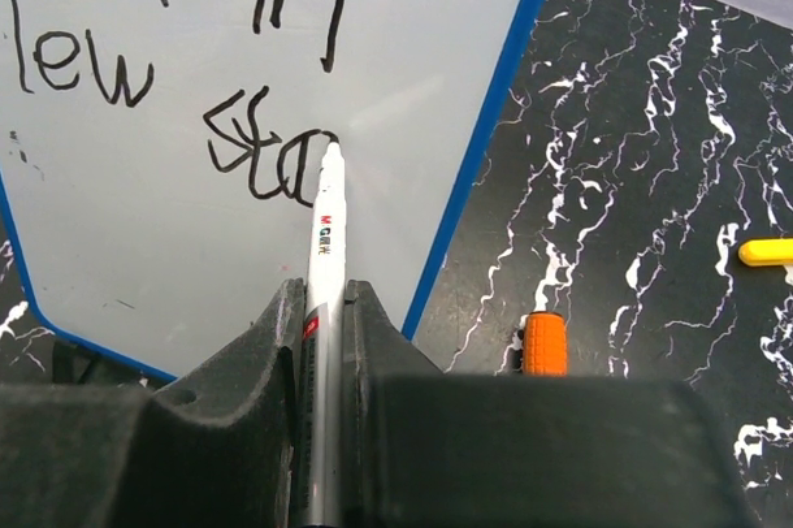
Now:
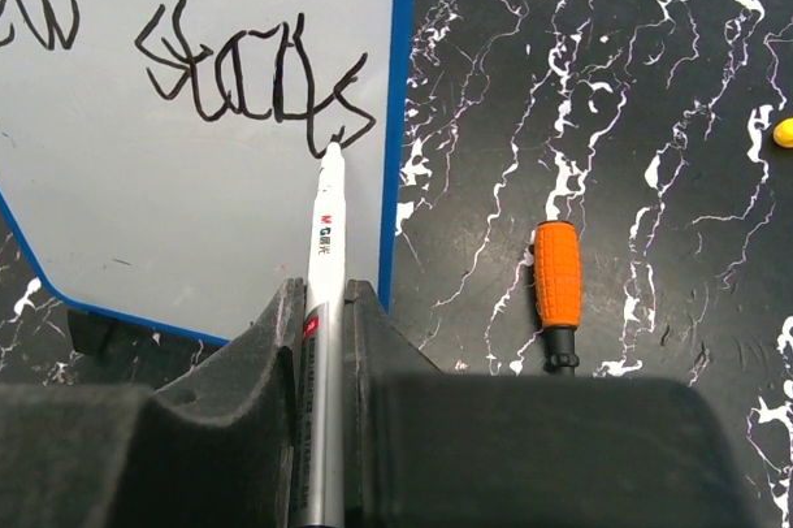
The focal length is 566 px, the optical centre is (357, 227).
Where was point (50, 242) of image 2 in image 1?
[49, 271]
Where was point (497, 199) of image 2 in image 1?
[491, 281]
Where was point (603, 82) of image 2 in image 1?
[594, 181]
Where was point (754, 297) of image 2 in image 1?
[715, 403]
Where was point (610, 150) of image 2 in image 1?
[596, 247]
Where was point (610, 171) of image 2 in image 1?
[595, 267]
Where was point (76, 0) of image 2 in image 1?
[153, 67]
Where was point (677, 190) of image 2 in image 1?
[654, 293]
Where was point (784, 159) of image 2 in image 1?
[746, 276]
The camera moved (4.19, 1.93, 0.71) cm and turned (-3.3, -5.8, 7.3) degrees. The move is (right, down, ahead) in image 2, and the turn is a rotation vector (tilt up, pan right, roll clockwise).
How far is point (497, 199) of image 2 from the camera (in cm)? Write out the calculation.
Match in image 1: (491, 281)
Lens distortion: small
Without the rotation = (491, 281) rotated by (3.3, 5.8, -7.3) degrees = (556, 228)
Disparity in x = 556 - 497 = 59 px
Pixels from centre = 556 - 357 = 199 px
Depth = (focal length * move right - pixels from centre * move ahead) / disparity = (566 * 4.19 - 199 * 0.71) / 59 = (2371.54 - 141.29) / 59 = 2230.25 / 59 = 37.8 cm
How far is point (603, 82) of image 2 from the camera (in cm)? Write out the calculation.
Match in image 1: (594, 181)
Lens distortion: small
Without the rotation = (594, 181) rotated by (3.3, 5.8, -7.3) degrees = (656, 110)
Disparity in x = 656 - 603 = 53 px
Pixels from centre = 656 - 357 = 299 px
Depth = (focal length * move right - pixels from centre * move ahead) / disparity = (566 * 4.19 - 299 * 0.71) / 53 = (2371.54 - 212.29) / 53 = 2159.25 / 53 = 40.7 cm
